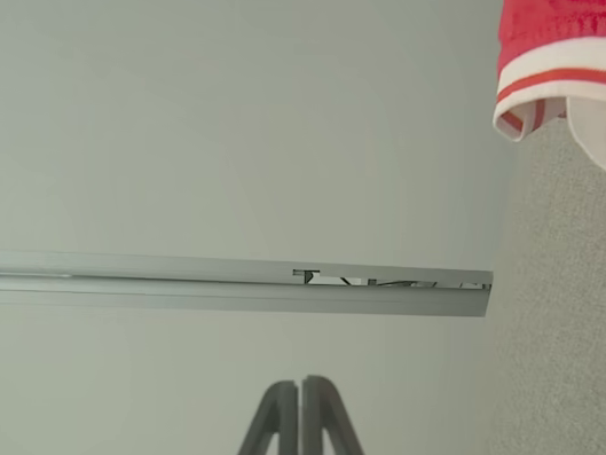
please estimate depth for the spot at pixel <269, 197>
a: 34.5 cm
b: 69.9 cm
b: 69.9 cm
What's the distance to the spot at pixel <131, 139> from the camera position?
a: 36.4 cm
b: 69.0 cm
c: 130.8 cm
b: 69.0 cm
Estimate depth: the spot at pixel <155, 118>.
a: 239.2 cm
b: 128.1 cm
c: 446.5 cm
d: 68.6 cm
d: 68.6 cm
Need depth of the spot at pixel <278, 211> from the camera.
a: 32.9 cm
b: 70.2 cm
b: 70.2 cm
